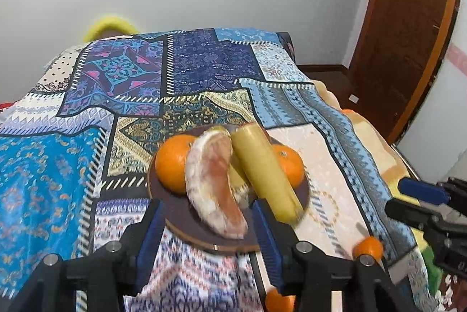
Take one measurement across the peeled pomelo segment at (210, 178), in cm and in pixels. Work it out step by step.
Actual size ≈ 9.8 cm
Edges: (202, 134), (222, 236)
Apparent size = sqrt((222 - 202)^2 + (236 - 134)^2) = 104 px
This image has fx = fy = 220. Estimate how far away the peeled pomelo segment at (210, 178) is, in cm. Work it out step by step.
Depth = focal length * actual size / apparent size = 220 * 9.8 / 104 = 20.7 cm
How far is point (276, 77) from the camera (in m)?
0.464
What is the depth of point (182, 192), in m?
0.235
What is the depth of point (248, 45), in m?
0.514
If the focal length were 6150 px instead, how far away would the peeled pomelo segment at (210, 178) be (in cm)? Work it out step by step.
Depth = focal length * actual size / apparent size = 6150 * 9.8 / 104 = 579.5 cm
